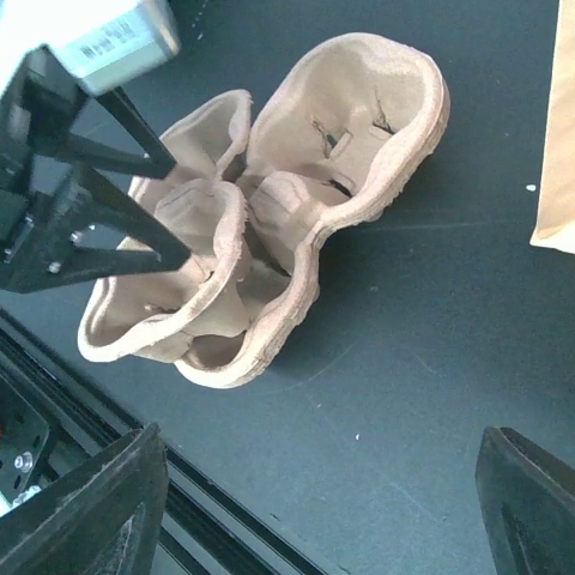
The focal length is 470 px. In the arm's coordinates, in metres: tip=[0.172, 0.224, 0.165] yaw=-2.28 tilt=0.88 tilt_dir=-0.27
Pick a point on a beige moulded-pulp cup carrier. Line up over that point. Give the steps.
Beige moulded-pulp cup carrier: at (337, 132)
Spot straight below the gripper: (468, 447)
Error right in the image ≈ -0.058 m
Error up in the image ≈ 0.189 m
Image right, in the arm's axes = (cos(yaw), sin(yaw)) = (cos(-2.28), sin(-2.28)) = (-0.651, -0.759)
Image up, in the arm's axes = (-sin(yaw), cos(yaw)) = (0.759, -0.651)
Move = error right * image right + error up * image up = -0.058 * (-0.651, -0.759) + 0.189 * (0.759, -0.651) = (0.181, -0.079) m
Goal = tip + move = (0.172, 0.224) + (0.181, -0.079) = (0.353, 0.145) m
Length of the move = sqrt(0.181^2 + (-0.079)^2) = 0.197 m
Lined up already (within 0.02 m)? 0.197 >= 0.02, so no
